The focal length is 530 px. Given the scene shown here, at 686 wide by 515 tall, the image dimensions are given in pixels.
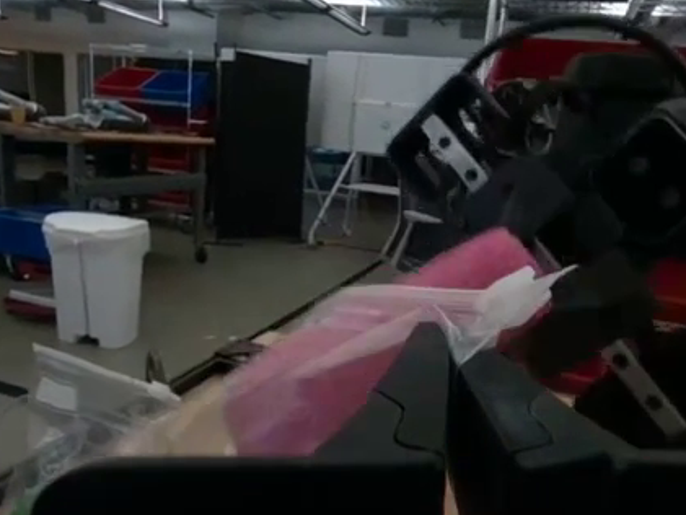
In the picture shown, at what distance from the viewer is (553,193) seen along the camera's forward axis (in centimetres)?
20.1

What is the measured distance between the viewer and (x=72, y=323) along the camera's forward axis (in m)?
2.677

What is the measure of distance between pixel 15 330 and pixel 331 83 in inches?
131.86

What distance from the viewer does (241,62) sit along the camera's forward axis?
14.788 ft

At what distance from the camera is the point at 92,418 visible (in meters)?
0.441

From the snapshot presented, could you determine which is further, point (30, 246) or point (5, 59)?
point (5, 59)

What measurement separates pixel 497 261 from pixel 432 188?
0.407 feet

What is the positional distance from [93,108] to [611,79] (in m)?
4.012

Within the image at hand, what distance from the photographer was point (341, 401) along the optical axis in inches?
4.68

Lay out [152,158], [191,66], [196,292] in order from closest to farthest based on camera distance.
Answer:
[196,292], [152,158], [191,66]

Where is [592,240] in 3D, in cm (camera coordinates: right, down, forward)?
(10.7, -0.7, 21.6)

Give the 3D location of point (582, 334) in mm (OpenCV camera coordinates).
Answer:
(92, 30, 193)

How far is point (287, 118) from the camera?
15.758 ft

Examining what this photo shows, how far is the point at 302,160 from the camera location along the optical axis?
496.5cm

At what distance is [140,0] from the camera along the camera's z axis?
18.415 ft

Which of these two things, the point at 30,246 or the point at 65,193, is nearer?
the point at 30,246

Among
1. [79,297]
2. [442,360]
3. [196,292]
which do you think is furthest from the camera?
[196,292]

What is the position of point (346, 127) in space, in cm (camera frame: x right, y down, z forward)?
(4.4, -122.6, 502.5)

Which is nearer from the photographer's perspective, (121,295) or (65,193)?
(121,295)

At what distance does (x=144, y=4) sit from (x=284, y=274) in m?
3.522

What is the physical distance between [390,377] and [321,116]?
204.03 inches

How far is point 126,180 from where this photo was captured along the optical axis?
3.587 m

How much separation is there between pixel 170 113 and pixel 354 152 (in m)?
1.640
